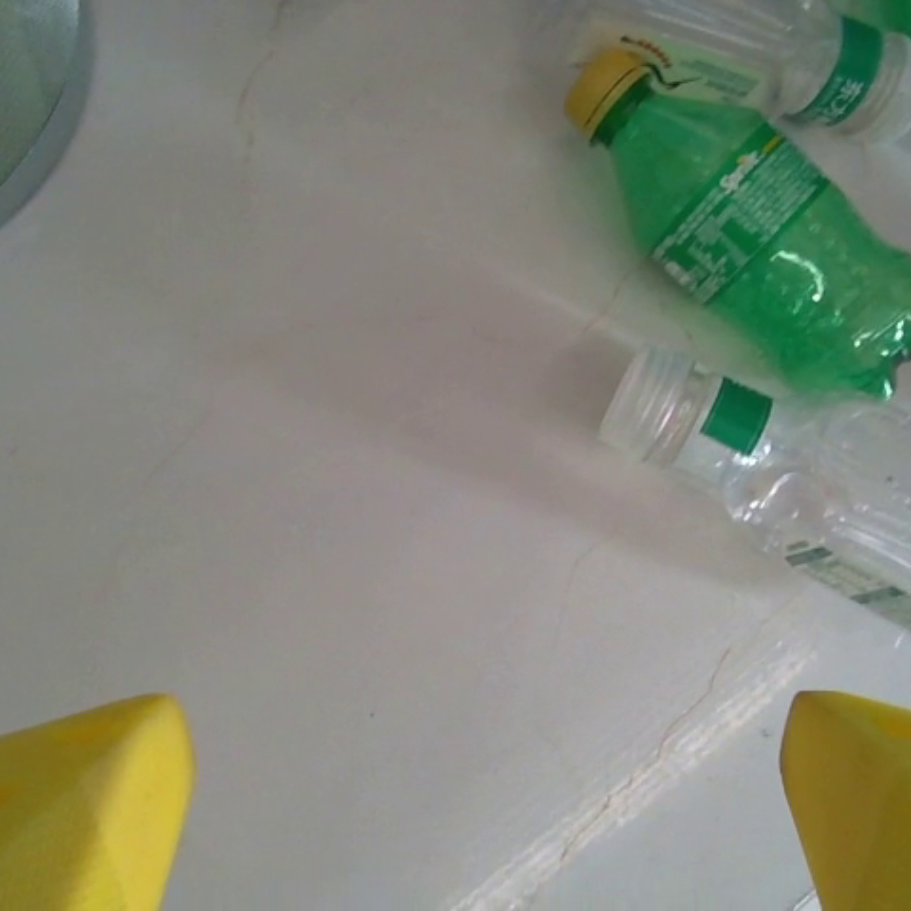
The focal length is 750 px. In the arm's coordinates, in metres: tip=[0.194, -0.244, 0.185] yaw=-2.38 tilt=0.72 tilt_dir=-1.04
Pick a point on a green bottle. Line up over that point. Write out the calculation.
Green bottle: at (731, 209)
Going straight down, the gripper lands at: (393, 676)
Offset right in the picture ≈ 0.108 m
Offset up in the picture ≈ 0.151 m
Picture right, in the arm's axes = (cos(yaw), sin(yaw)) = (cos(-2.38), sin(-2.38)) = (-0.724, -0.690)
Picture up, in the arm's axes = (-sin(yaw), cos(yaw)) = (0.690, -0.724)
Move = offset right × picture right + offset up × picture up = 0.108 × (-0.724, -0.690) + 0.151 × (0.690, -0.724) = (0.026, -0.184) m
New position = tip + move = (0.194, -0.244) + (0.026, -0.184) = (0.220, -0.428) m
Length of the move = √(0.026² + (-0.184)²) = 0.186 m
Lined up already (within 0.02 m)? 0.186 ≥ 0.02, so no
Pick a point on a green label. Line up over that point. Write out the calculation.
Green label: at (769, 181)
Going straight down, the gripper lands at: (393, 676)
Offset right in the picture ≈ 0.120 m
Offset up in the picture ≈ 0.159 m
Picture right, in the arm's axes = (cos(yaw), sin(yaw)) = (cos(-2.38), sin(-2.38)) = (-0.724, -0.690)
Picture up, in the arm's axes = (-sin(yaw), cos(yaw)) = (0.690, -0.724)
Move = offset right × picture right + offset up × picture up = 0.120 × (-0.724, -0.690) + 0.159 × (0.690, -0.724) = (0.023, -0.198) m
New position = tip + move = (0.194, -0.244) + (0.023, -0.198) = (0.217, -0.442) m
Length of the move = √(0.023² + (-0.198)²) = 0.199 m
Lined up already (within 0.02 m)? 0.199 ≥ 0.02, so no
